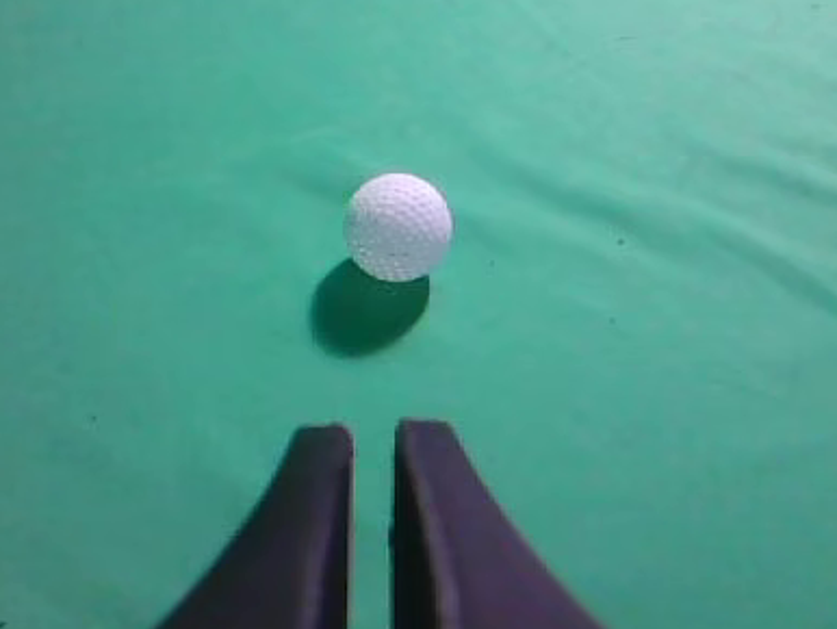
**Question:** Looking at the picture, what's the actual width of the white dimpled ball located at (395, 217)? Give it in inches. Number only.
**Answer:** 1.5

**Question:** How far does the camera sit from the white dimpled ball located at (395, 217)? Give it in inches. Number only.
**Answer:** 14.5

